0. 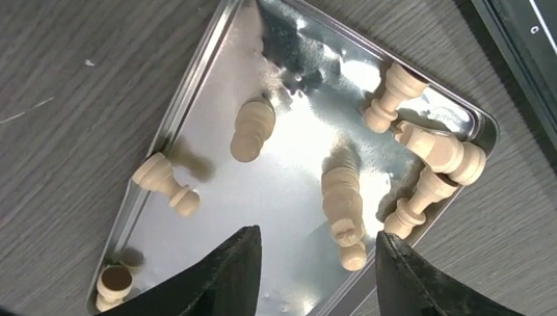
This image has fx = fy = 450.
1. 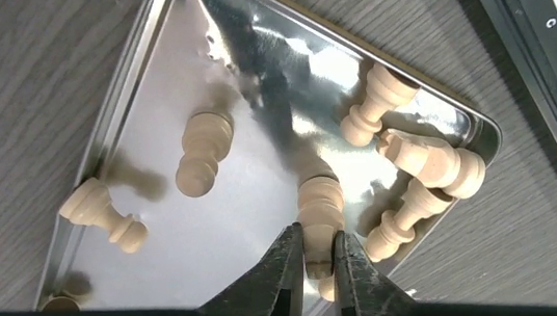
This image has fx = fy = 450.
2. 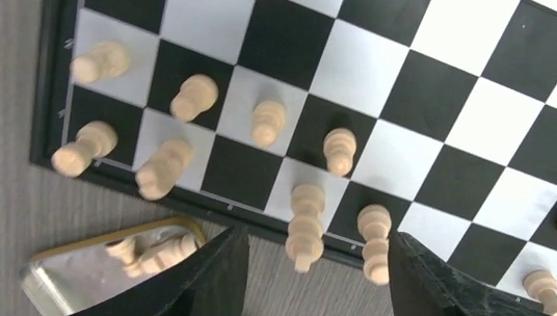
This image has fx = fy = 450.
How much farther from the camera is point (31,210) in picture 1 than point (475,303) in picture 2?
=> 0.096 metres.
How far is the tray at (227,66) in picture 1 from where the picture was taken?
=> Approximately 0.139 metres.
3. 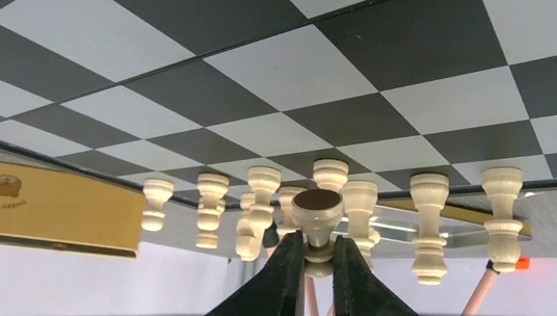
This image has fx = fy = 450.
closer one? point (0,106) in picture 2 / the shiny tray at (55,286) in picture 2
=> Point (0,106) in picture 2.
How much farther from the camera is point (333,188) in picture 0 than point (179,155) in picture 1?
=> 0.025 metres.
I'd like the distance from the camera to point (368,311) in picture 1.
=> Approximately 0.075 metres.
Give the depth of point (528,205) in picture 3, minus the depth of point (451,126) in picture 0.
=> 0.132 metres.
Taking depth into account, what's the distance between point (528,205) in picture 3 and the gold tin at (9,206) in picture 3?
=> Approximately 0.374 metres.
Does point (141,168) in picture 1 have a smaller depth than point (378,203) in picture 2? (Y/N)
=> Y.
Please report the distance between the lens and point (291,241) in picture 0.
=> Approximately 0.220 metres.
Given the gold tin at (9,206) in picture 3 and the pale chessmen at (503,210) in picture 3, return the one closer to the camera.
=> The pale chessmen.
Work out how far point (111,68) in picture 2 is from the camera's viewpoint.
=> Approximately 0.207 metres.
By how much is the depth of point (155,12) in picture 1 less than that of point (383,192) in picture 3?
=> 0.109 metres.
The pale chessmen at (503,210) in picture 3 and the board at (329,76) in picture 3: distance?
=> Approximately 0.105 metres.
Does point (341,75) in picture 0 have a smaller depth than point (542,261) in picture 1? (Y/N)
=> Y.
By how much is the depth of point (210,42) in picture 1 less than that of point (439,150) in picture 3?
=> 0.033 metres.
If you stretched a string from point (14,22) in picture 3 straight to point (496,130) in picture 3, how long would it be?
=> Approximately 0.142 metres.
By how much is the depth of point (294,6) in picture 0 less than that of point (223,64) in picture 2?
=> 0.049 metres.
